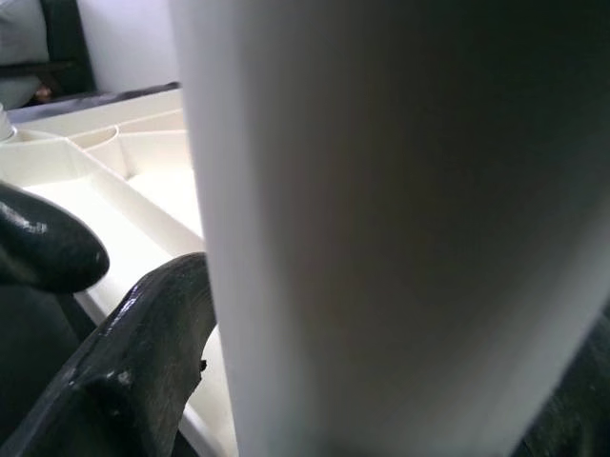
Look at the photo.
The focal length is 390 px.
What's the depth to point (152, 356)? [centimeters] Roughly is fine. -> 6cm
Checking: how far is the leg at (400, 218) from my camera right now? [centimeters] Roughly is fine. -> 5cm
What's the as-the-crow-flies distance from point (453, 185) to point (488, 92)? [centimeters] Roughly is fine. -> 1cm
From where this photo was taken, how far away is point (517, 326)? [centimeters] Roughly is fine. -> 6cm
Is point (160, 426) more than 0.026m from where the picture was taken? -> yes
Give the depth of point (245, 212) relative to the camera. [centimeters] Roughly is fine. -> 5cm
